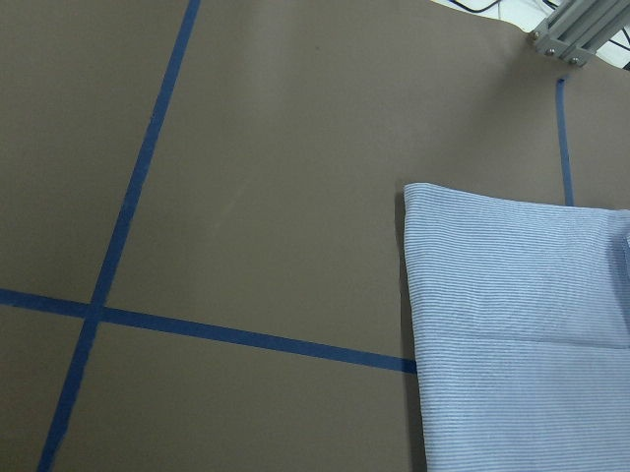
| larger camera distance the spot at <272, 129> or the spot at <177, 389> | spot at <272, 129> |
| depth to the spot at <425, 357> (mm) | 351 |
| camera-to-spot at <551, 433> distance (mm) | 356 |
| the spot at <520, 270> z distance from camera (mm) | 404 |
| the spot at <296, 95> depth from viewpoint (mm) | 412 |
